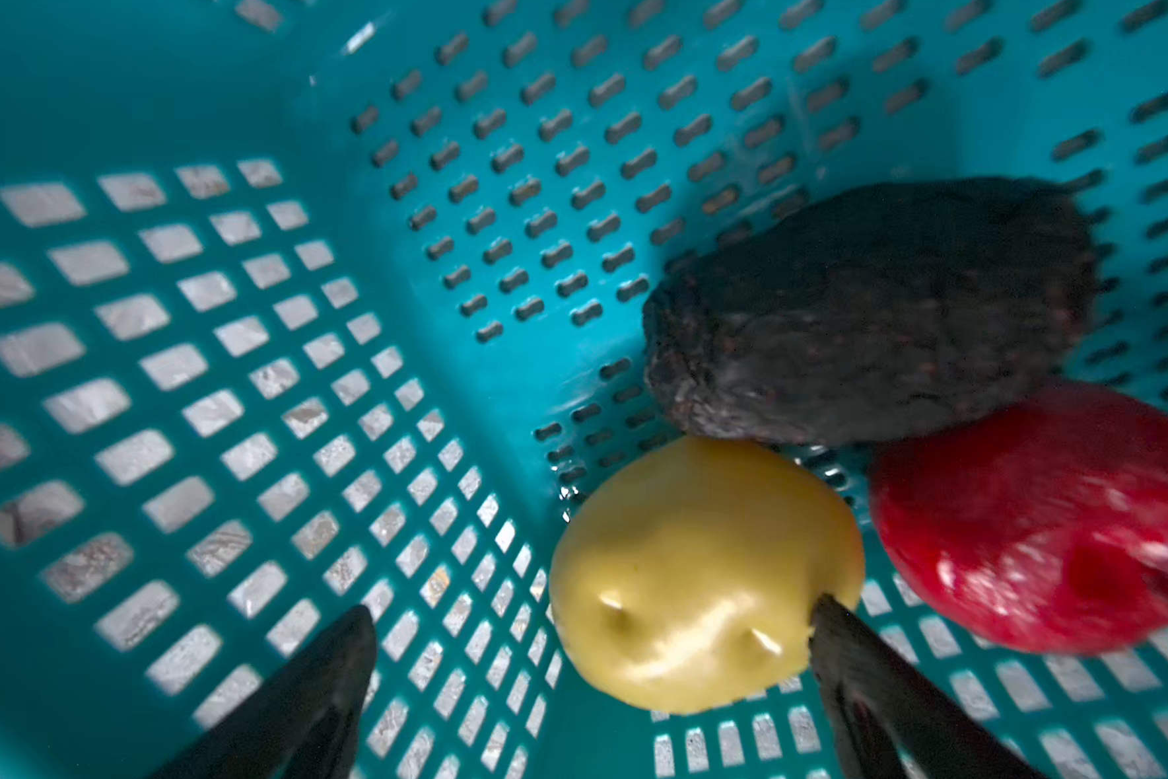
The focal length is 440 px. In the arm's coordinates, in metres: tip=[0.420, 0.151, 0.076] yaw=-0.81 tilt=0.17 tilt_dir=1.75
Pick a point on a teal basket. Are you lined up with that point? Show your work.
Teal basket: pixel (189, 335)
Going straight down, the gripper lands at: (598, 582)
Gap right in the image ≈ -0.098 m
Gap up in the image ≈ 0.052 m
Image right, in the arm's axes = (cos(yaw), sin(yaw)) = (cos(-0.81), sin(-0.81)) = (0.689, -0.724)
Image up, in the arm's axes = (-sin(yaw), cos(yaw)) = (0.724, 0.689)
Move = gap right × image right + gap up × image up = -0.098 × (0.689, -0.724) + 0.052 × (0.724, 0.689) = (-0.030, 0.107) m
Target = tip + move = (0.420, 0.151) + (-0.030, 0.107) = (0.390, 0.258) m
Length of the move = √((-0.030)² + 0.107²) = 0.111 m
Lined up (within 0.02 m)? 0.111 ≥ 0.02, so no
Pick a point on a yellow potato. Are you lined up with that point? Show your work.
Yellow potato: pixel (699, 576)
Going straight down, the gripper lands at: (598, 582)
Gap right in the image ≈ 0.022 m
Gap up in the image ≈ 0.008 m
Image right, in the arm's axes = (cos(yaw), sin(yaw)) = (cos(-0.81), sin(-0.81)) = (0.689, -0.724)
Image up, in the arm's axes = (-sin(yaw), cos(yaw)) = (0.724, 0.689)
Move = gap right × image right + gap up × image up = 0.022 × (0.689, -0.724) + 0.008 × (0.724, 0.689) = (0.021, -0.010) m
Target = tip + move = (0.420, 0.151) + (0.021, -0.010) = (0.441, 0.141) m
Length of the move = √(0.021² + (-0.010)²) = 0.023 m
Lined up (within 0.02 m)? 0.023 ≥ 0.02, so no
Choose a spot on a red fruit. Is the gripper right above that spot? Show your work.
Red fruit: pixel (1052, 520)
Going straight down, the gripper lands at: (598, 582)
Gap right in the image ≈ 0.091 m
Gap up in the image ≈ 0.024 m
Image right, in the arm's axes = (cos(yaw), sin(yaw)) = (cos(-0.81), sin(-0.81)) = (0.689, -0.724)
Image up, in the arm's axes = (-sin(yaw), cos(yaw)) = (0.724, 0.689)
Move = gap right × image right + gap up × image up = 0.091 × (0.689, -0.724) + 0.024 × (0.724, 0.689) = (0.080, -0.049) m
Target = tip + move = (0.420, 0.151) + (0.080, -0.049) = (0.500, 0.102) m
Length of the move = √(0.080² + (-0.049)²) = 0.094 m
Lined up (within 0.02 m)? 0.094 ≥ 0.02, so no
